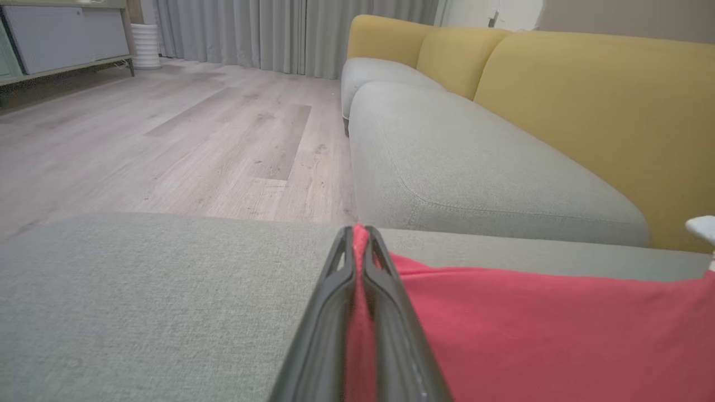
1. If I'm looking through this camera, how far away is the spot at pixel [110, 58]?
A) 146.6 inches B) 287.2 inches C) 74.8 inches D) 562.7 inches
C)
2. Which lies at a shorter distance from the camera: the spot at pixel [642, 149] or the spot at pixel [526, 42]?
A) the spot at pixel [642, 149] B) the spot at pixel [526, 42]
A)
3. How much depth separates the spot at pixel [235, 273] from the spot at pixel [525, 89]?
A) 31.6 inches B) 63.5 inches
A)
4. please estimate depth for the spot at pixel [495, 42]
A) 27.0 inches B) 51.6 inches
B)
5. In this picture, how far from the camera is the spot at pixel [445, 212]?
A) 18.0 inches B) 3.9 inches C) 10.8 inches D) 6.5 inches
A)
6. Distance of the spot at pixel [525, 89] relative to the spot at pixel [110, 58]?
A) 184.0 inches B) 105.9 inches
B)
